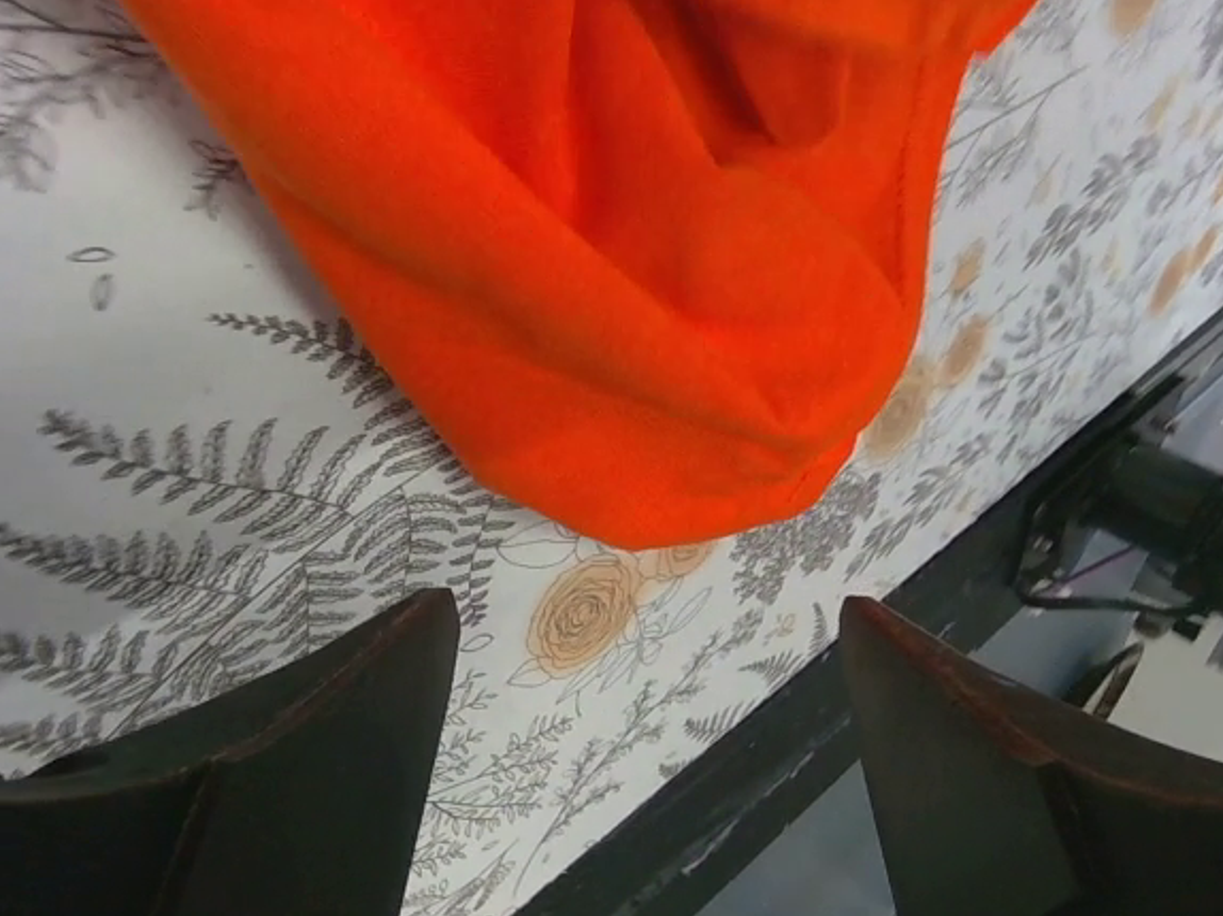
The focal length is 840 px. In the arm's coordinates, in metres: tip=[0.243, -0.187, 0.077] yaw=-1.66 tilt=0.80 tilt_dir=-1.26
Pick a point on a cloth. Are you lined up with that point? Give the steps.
Cloth: at (618, 224)
Going straight down, the gripper lands at: (464, 483)
Error right in the picture ~ 0.026 m
Error up in the picture ~ 0.055 m
Picture right, in the arm's axes = (cos(yaw), sin(yaw)) = (cos(-1.66), sin(-1.66)) = (-0.089, -0.996)
Picture up, in the arm's axes = (-sin(yaw), cos(yaw)) = (0.996, -0.089)
Move = error right * picture right + error up * picture up = 0.026 * (-0.089, -0.996) + 0.055 * (0.996, -0.089) = (0.052, -0.031) m
Target = tip + move = (0.243, -0.187) + (0.052, -0.031) = (0.295, -0.218) m
Length of the move = sqrt(0.052**2 + (-0.031)**2) = 0.061 m
Lined up (within 0.02 m)? 0.061 >= 0.02, so no
